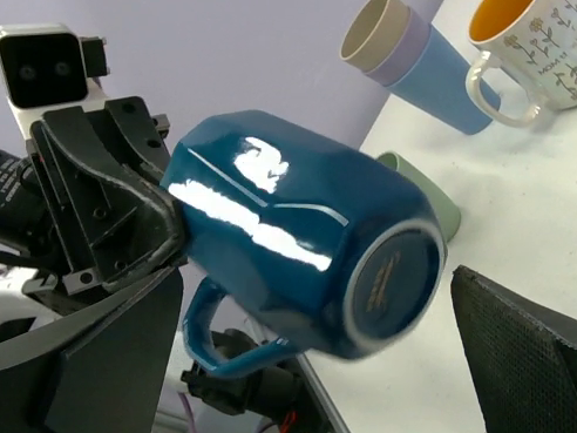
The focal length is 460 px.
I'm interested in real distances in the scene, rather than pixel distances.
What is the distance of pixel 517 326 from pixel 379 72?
0.435 m

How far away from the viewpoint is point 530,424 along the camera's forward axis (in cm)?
9.1

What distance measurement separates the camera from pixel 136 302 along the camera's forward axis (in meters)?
0.117

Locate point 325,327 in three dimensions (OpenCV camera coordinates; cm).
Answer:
(1.1, 3.4, 14.0)

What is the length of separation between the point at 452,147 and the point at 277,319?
485 millimetres

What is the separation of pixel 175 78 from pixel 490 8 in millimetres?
506

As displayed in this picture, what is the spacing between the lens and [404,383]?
0.459 meters

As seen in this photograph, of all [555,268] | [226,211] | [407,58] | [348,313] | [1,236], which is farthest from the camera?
[407,58]

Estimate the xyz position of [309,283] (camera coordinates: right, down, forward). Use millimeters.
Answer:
(6, 20, 139)

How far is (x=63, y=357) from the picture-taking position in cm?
8.5

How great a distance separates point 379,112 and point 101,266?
71.7cm

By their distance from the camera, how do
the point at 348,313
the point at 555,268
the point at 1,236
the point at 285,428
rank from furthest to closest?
the point at 285,428
the point at 555,268
the point at 1,236
the point at 348,313

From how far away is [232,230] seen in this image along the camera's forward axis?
169 mm

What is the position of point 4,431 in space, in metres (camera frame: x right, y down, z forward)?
(-0.042, 0.032, 0.071)

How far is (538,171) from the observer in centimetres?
42.7

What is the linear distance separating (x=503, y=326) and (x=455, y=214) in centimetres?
41.0

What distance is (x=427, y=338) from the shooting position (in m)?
0.459

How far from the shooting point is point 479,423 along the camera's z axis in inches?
14.32

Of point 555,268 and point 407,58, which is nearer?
point 555,268

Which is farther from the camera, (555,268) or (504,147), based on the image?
(504,147)

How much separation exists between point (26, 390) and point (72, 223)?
0.191m

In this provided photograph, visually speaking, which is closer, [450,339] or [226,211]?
[226,211]

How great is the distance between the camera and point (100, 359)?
0.099 meters
